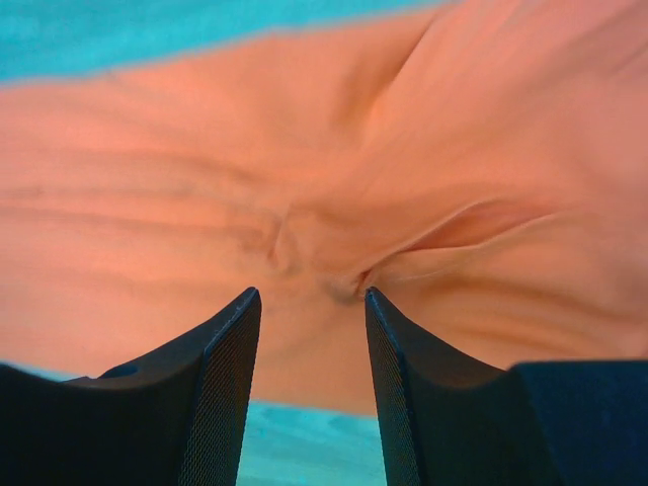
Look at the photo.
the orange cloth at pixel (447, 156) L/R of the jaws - Right.
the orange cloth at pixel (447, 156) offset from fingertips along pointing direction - 0.084 m.
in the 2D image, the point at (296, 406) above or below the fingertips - Below.
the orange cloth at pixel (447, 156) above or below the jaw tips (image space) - Above.
